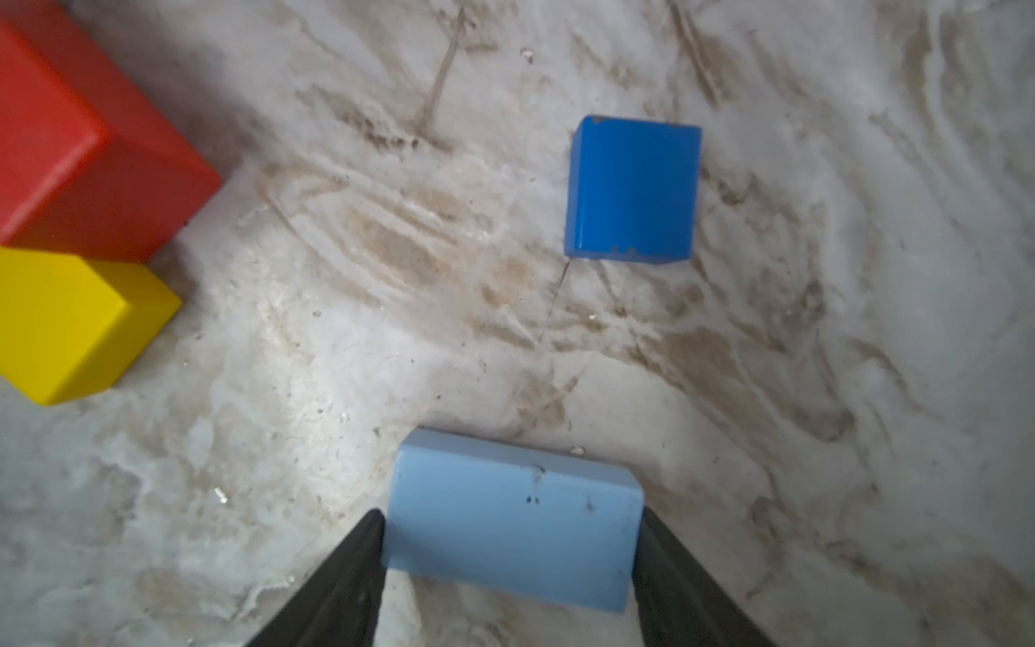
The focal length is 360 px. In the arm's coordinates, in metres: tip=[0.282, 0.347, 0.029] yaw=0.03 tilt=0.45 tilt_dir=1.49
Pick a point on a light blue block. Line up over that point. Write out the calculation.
Light blue block: at (504, 517)
Where the gripper would land: (505, 527)
Gap right in the image: about -0.001 m
Gap up in the image: about 0.006 m
Image right, in the arm's axes = (cos(yaw), sin(yaw)) = (cos(0.03), sin(0.03)) = (1.000, 0.030)
Image up, in the arm's axes = (-sin(yaw), cos(yaw)) = (-0.030, 1.000)
Move = gap right * image right + gap up * image up = -0.001 * (1.000, 0.030) + 0.006 * (-0.030, 1.000) = (-0.001, 0.006) m
Goal = tip + move = (0.282, 0.347) + (-0.001, 0.006) = (0.281, 0.353) m
Length of the move = sqrt((-0.001)^2 + 0.006^2) = 0.006 m
Already lined up (within 0.02 m)? 0.006 < 0.02, so yes
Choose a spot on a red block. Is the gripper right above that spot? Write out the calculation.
Red block: at (105, 180)
Where the gripper would land: (505, 527)
Gap right in the image: about -0.083 m
Gap up in the image: about 0.078 m
Image right, in the arm's axes = (cos(yaw), sin(yaw)) = (cos(0.03), sin(0.03)) = (1.000, 0.030)
Image up, in the arm's axes = (-sin(yaw), cos(yaw)) = (-0.030, 1.000)
Move = gap right * image right + gap up * image up = -0.083 * (1.000, 0.030) + 0.078 * (-0.030, 1.000) = (-0.085, 0.076) m
Goal = tip + move = (0.282, 0.347) + (-0.085, 0.076) = (0.197, 0.423) m
Length of the move = sqrt((-0.085)^2 + 0.076^2) = 0.114 m
Lined up (within 0.02 m)? 0.114 >= 0.02, so no
